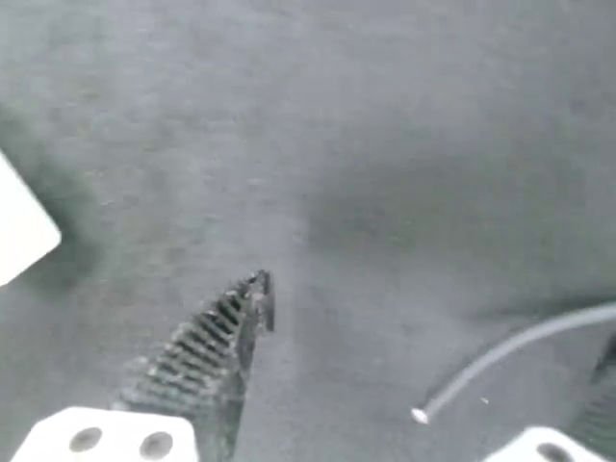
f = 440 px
(1) How much extra depth does the surface at 334,357 have over the surface at 486,88?
Solution: About 0.026 metres.
(2) Measure how far the surface at 334,357 and the surface at 112,234 are from each other.
Solution: About 0.083 metres.
(3) Taking 0.08 metres as the threshold, is the surface at 326,220 beyond it from the camera?
Solution: Yes.
(4) Between the surface at 270,218 and the surface at 74,365, how far is it?
Solution: About 0.089 metres.
(5) Distance of the surface at 74,365 from the lens?
Solution: About 0.154 metres.
(6) What distance separates the surface at 270,218 from the camera?
Solution: About 0.136 metres.
